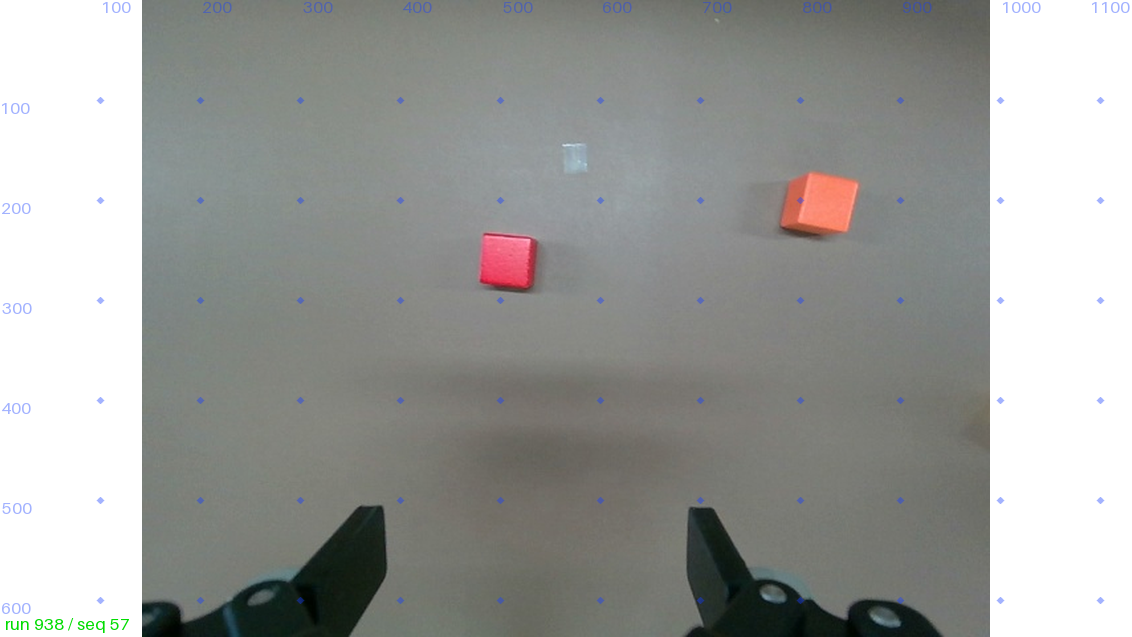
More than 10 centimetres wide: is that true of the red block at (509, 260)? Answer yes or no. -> no
